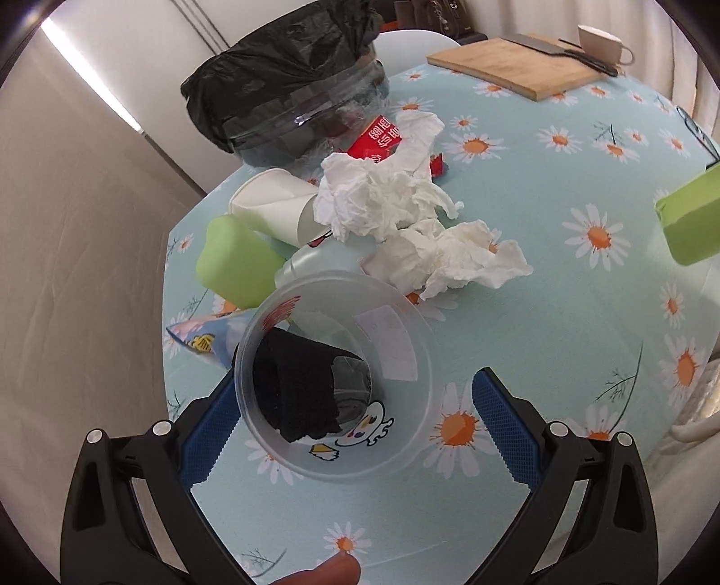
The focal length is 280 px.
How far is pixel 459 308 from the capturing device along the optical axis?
183 millimetres

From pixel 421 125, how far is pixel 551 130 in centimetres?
17.3

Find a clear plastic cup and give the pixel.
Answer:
(333, 378)

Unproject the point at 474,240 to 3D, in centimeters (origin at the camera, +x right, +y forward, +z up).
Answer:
(7.2, 16.0, 3.2)

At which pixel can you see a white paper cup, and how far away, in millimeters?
(274, 207), 219 millimeters

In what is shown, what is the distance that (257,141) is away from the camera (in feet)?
0.860

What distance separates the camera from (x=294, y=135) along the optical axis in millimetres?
261

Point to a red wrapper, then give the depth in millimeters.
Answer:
[378,137], 270 millimeters

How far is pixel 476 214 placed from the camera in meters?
0.208

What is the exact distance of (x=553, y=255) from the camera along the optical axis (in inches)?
6.65

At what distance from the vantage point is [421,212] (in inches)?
7.27

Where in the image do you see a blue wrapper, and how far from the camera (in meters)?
(202,333), 0.151 meters

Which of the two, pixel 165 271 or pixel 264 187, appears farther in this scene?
pixel 165 271

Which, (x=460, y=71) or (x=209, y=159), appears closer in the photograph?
(x=460, y=71)

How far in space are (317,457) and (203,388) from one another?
7.53 inches

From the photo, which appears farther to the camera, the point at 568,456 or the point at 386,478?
the point at 386,478

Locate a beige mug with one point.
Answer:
(601,43)

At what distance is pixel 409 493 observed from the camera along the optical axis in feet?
0.458

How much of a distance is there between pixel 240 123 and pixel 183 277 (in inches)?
8.86

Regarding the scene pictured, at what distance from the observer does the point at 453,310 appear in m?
0.184

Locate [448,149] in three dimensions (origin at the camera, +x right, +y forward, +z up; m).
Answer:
(0.094, 0.253, 0.151)

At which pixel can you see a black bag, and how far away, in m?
[288, 85], 0.199 m

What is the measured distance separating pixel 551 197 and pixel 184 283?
0.438m
